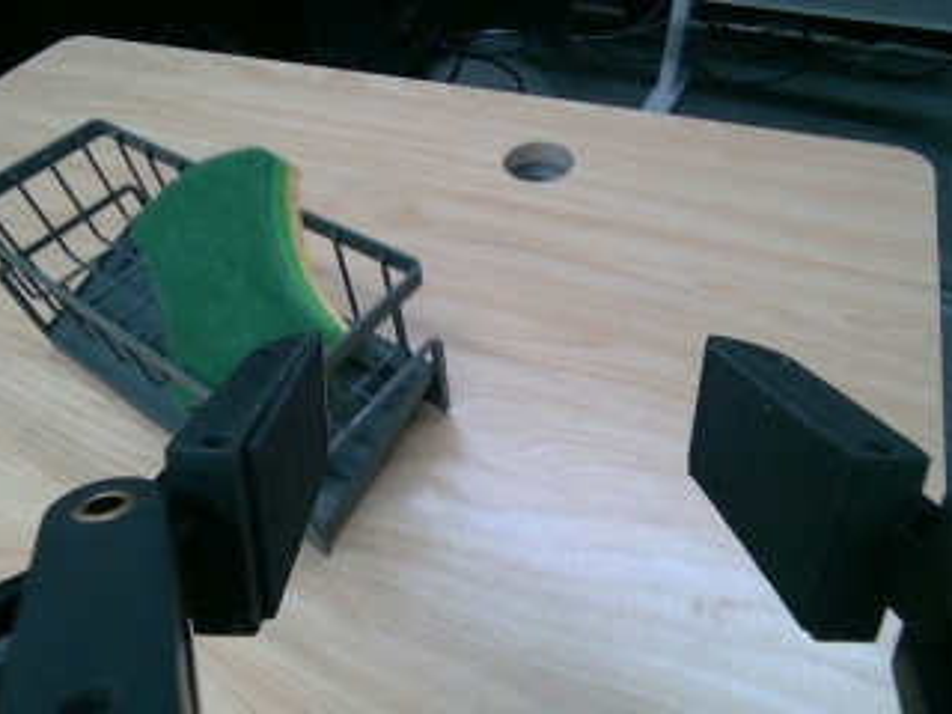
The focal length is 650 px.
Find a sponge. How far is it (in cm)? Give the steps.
Pixel: (218, 236)
Endpoints: (157, 291), (301, 244)
Size in the image = √((301 - 157)² + (291 - 244)²) = 151 px
Actual size ≈ 6.5 cm
Distance from the camera = focal length × actual size / size in the image = 650 × 6.5 / 151 = 28.0 cm
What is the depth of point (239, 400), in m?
0.08
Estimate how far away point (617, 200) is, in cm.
42.6
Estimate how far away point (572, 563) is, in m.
0.28
